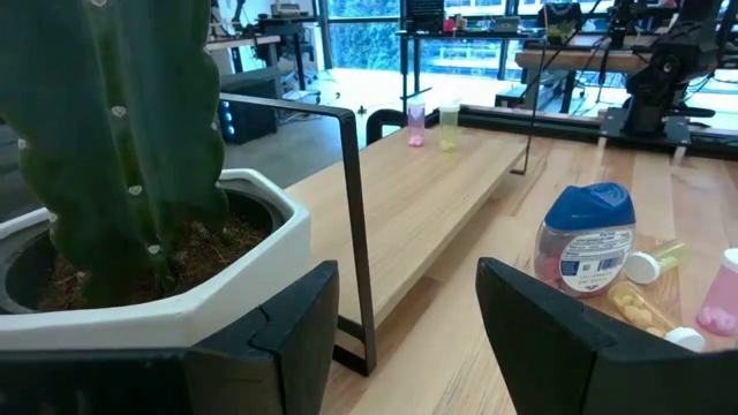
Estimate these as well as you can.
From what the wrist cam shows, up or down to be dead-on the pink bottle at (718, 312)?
down
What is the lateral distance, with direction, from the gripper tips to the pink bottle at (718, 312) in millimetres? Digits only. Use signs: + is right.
246
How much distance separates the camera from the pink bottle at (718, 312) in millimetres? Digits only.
275
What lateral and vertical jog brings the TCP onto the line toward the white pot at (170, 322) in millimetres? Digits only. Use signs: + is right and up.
[-74, -17]
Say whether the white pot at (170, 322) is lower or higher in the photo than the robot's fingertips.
lower
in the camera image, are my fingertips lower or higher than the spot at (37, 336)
higher
